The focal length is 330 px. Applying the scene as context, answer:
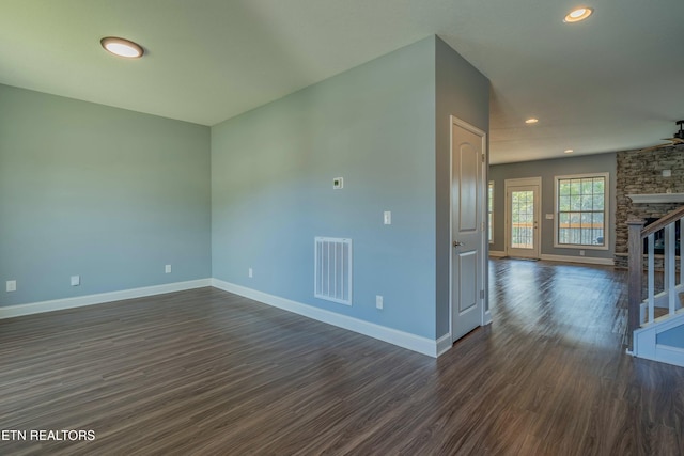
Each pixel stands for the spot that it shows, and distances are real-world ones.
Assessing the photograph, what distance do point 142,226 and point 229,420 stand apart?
4040mm

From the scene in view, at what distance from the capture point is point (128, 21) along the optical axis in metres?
2.58

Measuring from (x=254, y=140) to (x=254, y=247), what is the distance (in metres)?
1.57

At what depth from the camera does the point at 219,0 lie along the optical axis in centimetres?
232

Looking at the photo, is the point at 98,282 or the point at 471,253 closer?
the point at 471,253

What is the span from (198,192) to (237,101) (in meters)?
1.91

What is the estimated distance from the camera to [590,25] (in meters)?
2.60

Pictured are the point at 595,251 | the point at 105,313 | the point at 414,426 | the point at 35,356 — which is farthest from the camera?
the point at 595,251

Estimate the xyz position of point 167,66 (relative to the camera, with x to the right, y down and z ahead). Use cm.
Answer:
(-181, -167, 336)

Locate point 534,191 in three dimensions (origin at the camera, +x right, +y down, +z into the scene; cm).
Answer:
(529, -100, 892)

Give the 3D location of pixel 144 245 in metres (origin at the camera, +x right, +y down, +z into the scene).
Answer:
(-3.05, 0.26, 5.02)

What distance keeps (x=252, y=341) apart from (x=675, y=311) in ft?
12.1

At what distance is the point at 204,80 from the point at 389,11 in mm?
2330

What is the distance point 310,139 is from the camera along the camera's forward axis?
3.88m

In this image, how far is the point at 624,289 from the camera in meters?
5.27

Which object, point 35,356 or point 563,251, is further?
point 563,251

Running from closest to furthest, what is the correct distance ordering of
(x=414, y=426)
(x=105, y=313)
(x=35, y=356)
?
(x=414, y=426) → (x=35, y=356) → (x=105, y=313)

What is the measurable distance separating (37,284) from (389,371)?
4580mm

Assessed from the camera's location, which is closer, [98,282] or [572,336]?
[572,336]

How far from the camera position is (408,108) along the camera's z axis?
116 inches

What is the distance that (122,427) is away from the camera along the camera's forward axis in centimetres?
190

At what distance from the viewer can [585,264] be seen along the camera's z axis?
8.04m

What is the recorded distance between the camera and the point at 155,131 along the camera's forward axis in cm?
510
